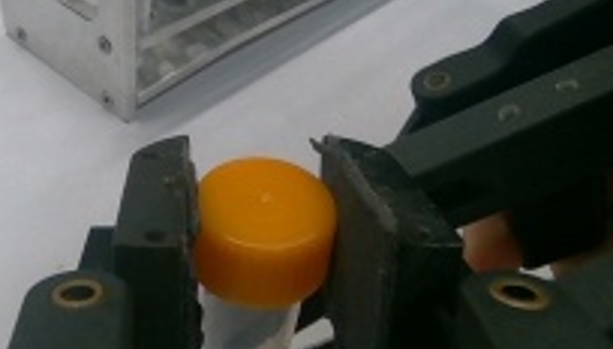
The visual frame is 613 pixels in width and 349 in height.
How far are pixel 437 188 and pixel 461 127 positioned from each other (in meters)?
0.012

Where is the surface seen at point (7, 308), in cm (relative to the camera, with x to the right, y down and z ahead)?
(-10.5, 4.8, 21.5)

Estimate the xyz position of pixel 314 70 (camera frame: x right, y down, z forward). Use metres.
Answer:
(0.003, -0.055, 0.350)

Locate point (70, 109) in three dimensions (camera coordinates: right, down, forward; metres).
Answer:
(-0.112, -0.031, 0.296)

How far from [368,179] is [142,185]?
0.106 ft

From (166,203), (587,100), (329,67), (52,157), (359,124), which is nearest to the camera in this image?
(166,203)

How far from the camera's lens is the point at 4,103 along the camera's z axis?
291 millimetres

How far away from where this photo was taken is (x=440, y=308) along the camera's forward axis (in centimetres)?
8.2

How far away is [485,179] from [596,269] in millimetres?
34

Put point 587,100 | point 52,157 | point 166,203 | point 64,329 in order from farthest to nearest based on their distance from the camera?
point 52,157 > point 587,100 > point 166,203 > point 64,329

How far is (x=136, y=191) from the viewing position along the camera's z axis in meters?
0.088

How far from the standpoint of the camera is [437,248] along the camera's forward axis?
8.0 centimetres

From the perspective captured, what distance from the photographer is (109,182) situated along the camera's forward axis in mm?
267

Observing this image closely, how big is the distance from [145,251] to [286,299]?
0.081ft

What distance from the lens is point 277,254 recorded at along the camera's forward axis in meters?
0.089

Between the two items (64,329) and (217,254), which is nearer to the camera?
(64,329)

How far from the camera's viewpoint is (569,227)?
14.2 centimetres

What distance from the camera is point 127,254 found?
2.99 inches

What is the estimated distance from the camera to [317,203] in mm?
99

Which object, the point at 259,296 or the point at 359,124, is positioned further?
the point at 359,124

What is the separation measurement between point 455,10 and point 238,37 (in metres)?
0.153

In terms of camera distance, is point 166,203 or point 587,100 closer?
point 166,203

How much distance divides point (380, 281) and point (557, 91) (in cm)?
6.1
